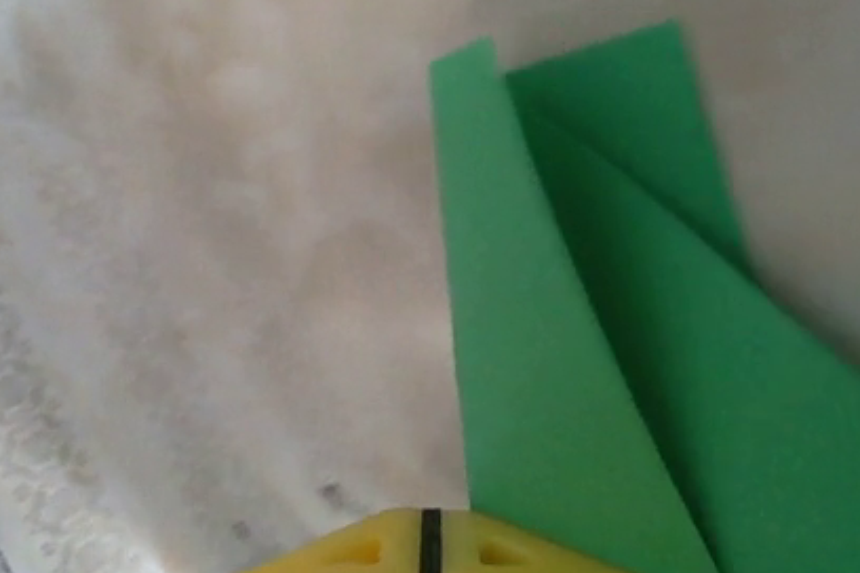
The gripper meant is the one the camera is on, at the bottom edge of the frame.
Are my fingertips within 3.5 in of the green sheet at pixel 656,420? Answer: yep
